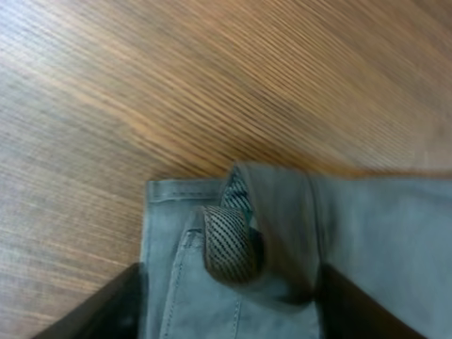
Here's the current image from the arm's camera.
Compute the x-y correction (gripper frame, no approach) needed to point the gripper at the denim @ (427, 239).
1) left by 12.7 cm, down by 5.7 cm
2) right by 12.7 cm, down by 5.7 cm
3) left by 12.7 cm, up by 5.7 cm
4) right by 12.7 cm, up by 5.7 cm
2
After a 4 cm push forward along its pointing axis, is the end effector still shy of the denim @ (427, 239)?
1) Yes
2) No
1
